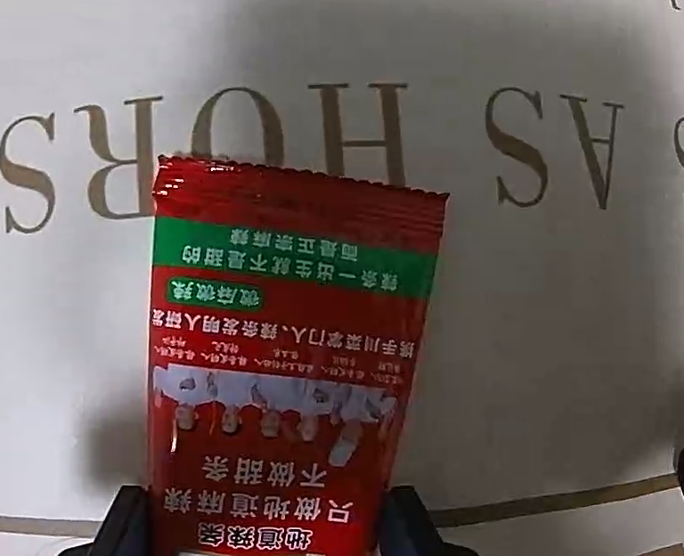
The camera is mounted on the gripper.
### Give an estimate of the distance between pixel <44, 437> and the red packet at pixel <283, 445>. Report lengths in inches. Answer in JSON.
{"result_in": 2.7}

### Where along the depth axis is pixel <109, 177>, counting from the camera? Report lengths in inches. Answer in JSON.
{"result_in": 4.7}

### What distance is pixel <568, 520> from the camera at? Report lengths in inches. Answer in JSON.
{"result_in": 5.4}

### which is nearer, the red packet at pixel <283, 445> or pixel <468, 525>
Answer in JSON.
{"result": "red packet at pixel <283, 445>"}

